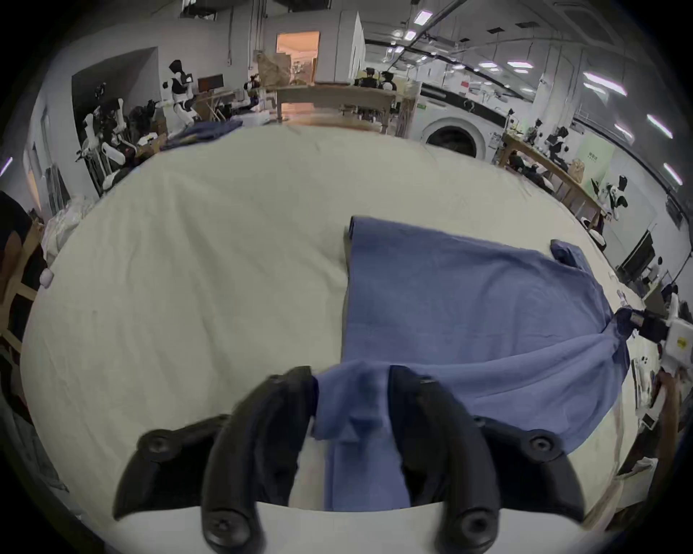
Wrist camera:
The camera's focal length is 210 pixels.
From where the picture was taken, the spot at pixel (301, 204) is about 0.269 m away.
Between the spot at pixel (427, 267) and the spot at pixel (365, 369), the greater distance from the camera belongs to the spot at pixel (427, 267).
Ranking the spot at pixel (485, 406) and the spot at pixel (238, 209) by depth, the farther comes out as the spot at pixel (238, 209).
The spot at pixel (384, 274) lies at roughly 0.198 m from the camera.
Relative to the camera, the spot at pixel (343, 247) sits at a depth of 0.224 m.
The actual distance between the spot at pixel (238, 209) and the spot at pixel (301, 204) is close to 0.089 m.
